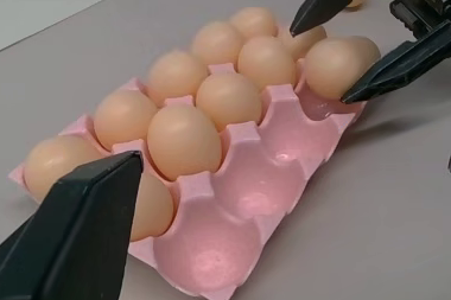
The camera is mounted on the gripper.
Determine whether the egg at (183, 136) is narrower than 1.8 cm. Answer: no
